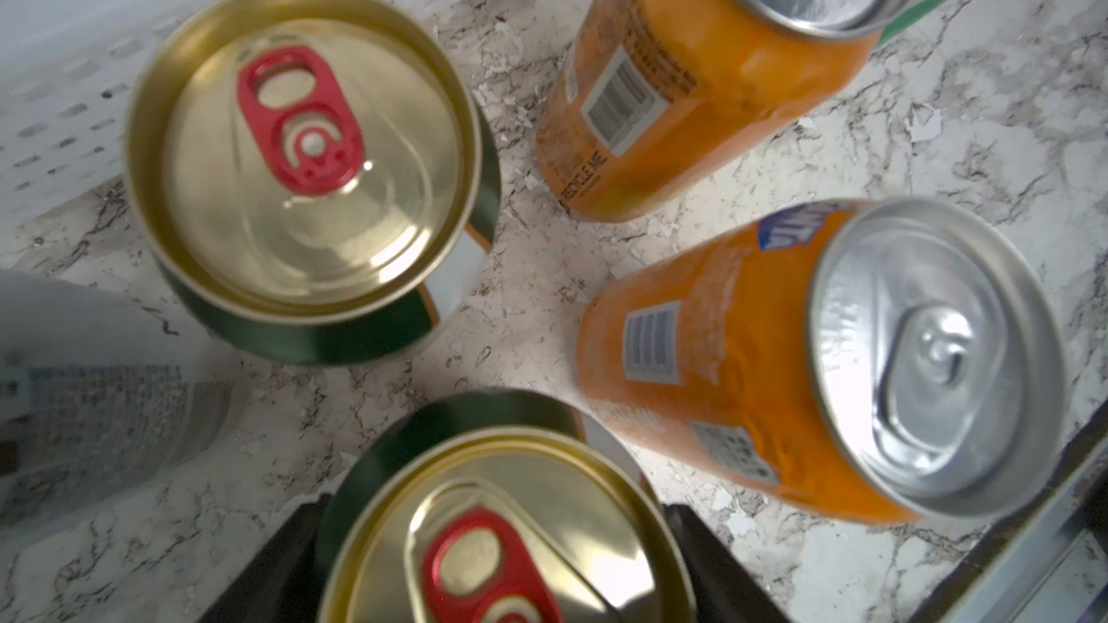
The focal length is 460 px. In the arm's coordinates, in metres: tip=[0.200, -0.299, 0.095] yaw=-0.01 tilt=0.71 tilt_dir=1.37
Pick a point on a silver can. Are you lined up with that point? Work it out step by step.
Silver can: pixel (933, 329)
Spot straight below the gripper: (490, 526)
Error right in the image ≈ 0.078 m
Error up in the image ≈ 0.037 m
Image right, in the arm's axes = (cos(yaw), sin(yaw)) = (cos(-0.01), sin(-0.01)) = (1.000, -0.010)
Image up, in the arm's axes = (-sin(yaw), cos(yaw)) = (0.010, 1.000)
Move = error right * image right + error up * image up = 0.078 * (1.000, -0.010) + 0.037 * (0.010, 1.000) = (0.078, 0.036) m
Target = tip + move = (0.200, -0.299) + (0.078, 0.036) = (0.278, -0.263) m
Distance to move = sqrt(0.078^2 + 0.036^2) = 0.086 m
Lined up (within 0.02 m)? 0.086 >= 0.02, so no
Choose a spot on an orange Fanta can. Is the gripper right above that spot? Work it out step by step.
Orange Fanta can: pixel (833, 357)
Spot straight below the gripper: (490, 526)
Error right in the image ≈ 0.057 m
Error up in the image ≈ 0.032 m
Image right, in the arm's axes = (cos(yaw), sin(yaw)) = (cos(-0.01), sin(-0.01)) = (1.000, -0.010)
Image up, in the arm's axes = (-sin(yaw), cos(yaw)) = (0.010, 1.000)
Move = error right * image right + error up * image up = 0.057 * (1.000, -0.010) + 0.032 * (0.010, 1.000) = (0.057, 0.031) m
Target = tip + move = (0.200, -0.299) + (0.057, 0.031) = (0.257, -0.268) m
Distance to move = sqrt(0.057^2 + 0.031^2) = 0.065 m
Lined up (within 0.02 m)? 0.065 >= 0.02, so no
